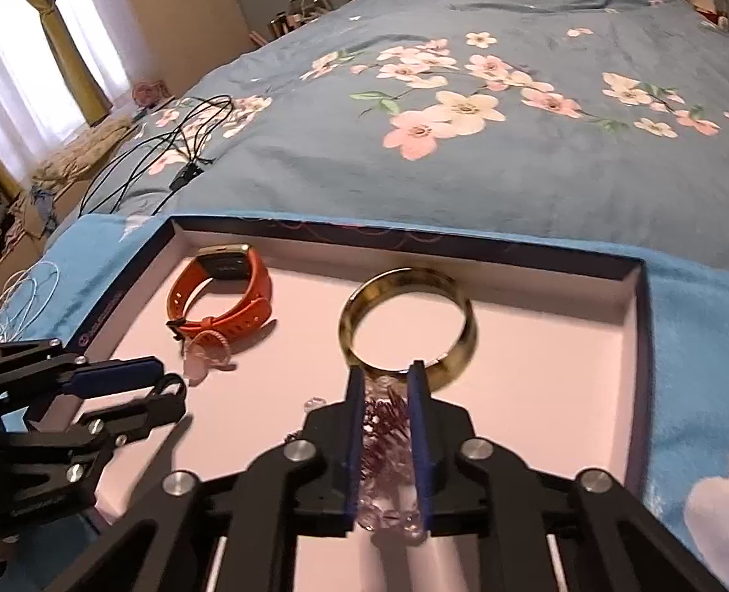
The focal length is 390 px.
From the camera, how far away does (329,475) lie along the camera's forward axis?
2.96 inches

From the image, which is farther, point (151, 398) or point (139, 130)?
point (139, 130)

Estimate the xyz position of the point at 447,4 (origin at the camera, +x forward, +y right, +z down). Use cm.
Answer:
(88.4, 23.2, -84.4)

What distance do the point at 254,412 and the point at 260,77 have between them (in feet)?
3.367

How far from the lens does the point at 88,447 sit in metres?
0.123

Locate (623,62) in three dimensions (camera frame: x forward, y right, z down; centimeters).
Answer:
(52.9, 49.5, -44.8)

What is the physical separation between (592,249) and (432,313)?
79mm

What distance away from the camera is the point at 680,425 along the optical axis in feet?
0.360

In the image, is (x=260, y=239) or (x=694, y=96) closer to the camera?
(x=260, y=239)

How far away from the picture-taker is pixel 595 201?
0.953 ft

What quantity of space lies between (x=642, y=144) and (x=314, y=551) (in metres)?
0.470

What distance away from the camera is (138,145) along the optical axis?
2.694ft

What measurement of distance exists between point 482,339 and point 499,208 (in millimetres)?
202

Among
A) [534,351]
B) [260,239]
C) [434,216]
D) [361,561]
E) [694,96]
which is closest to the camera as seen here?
[361,561]

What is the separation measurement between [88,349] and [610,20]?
121.5 cm

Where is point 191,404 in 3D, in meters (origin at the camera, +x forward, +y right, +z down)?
(0.186, -0.091, 0.057)

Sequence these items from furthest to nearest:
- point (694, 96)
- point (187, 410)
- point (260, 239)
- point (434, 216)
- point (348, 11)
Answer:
point (348, 11), point (694, 96), point (434, 216), point (260, 239), point (187, 410)

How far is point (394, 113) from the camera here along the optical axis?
0.427 meters

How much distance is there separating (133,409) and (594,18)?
1.210m

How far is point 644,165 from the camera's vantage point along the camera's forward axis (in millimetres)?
306

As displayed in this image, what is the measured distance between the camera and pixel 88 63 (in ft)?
5.579

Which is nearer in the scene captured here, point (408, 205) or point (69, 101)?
point (408, 205)

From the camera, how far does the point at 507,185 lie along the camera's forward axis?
331 mm
